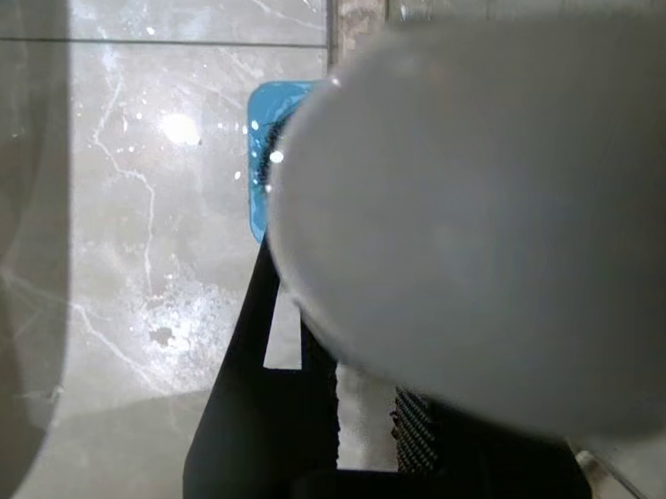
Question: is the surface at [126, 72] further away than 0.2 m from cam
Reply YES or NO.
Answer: YES

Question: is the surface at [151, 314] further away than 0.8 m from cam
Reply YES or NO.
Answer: NO

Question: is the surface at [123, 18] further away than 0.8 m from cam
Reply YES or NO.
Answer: NO

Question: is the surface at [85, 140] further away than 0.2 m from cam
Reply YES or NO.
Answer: YES

